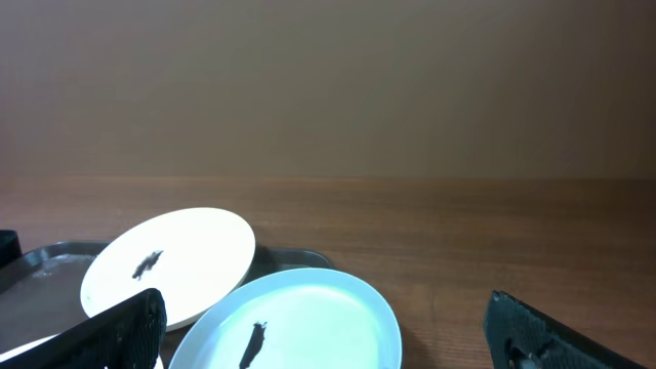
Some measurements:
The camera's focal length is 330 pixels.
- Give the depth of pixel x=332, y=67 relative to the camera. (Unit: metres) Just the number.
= 0.541
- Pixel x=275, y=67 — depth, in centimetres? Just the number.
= 55.4
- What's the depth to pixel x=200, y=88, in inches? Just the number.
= 23.2
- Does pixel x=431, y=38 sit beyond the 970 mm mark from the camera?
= Nope
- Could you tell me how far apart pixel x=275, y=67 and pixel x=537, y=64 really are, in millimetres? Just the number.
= 407
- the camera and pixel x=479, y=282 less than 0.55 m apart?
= Yep
